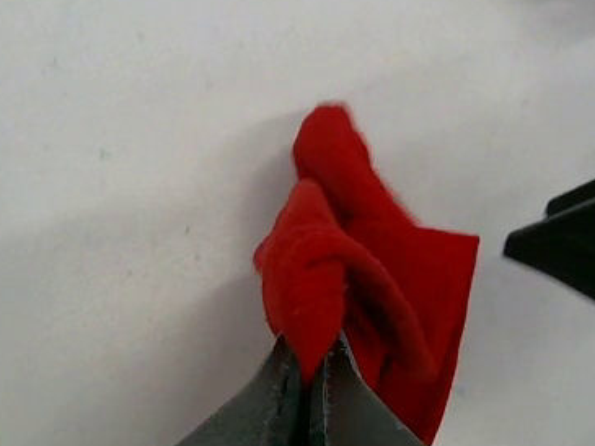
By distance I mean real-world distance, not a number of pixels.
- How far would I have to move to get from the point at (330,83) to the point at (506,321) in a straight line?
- Roughly 220 mm.
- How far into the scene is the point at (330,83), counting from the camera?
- Roughly 472 mm.
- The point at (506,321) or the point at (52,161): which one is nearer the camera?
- The point at (52,161).
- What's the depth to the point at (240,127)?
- Roughly 441 mm.
